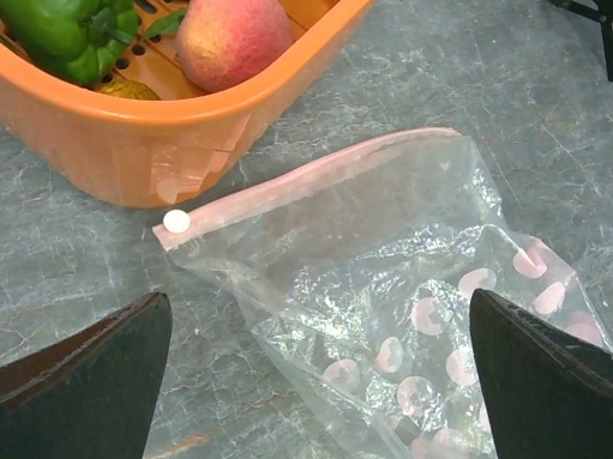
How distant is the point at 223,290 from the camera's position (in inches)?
13.54

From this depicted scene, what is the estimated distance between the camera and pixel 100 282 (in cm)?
32.4

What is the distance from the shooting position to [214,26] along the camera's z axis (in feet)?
0.991

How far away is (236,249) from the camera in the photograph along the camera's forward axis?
0.344 metres

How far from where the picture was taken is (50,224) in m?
0.326

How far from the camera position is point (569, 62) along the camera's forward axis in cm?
51.3

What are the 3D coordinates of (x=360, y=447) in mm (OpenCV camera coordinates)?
(36, 144, 337)

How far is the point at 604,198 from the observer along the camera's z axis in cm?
47.0

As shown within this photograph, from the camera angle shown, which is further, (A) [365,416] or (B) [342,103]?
(B) [342,103]

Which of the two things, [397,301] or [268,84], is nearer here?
[268,84]

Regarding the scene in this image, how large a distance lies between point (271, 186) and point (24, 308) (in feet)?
0.549

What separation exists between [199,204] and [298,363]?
0.125m

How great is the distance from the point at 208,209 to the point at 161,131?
0.463ft

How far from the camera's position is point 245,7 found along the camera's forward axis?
0.305 metres

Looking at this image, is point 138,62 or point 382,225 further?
point 382,225

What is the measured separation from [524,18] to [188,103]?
448mm

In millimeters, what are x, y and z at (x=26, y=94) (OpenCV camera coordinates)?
(-95, -46, 180)
